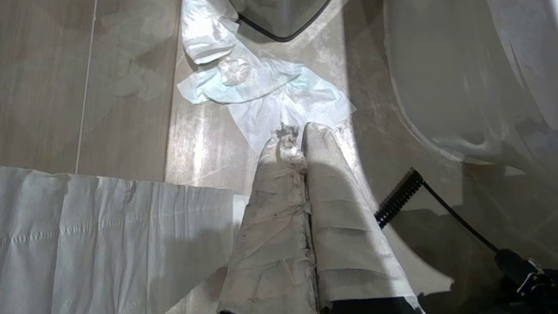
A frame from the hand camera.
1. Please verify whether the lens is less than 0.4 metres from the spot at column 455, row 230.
no
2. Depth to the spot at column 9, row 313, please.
approximately 0.128 metres
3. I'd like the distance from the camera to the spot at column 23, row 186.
approximately 0.131 metres
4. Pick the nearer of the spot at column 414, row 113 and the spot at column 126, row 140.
the spot at column 126, row 140
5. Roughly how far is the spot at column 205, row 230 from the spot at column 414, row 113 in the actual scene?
approximately 0.356 metres
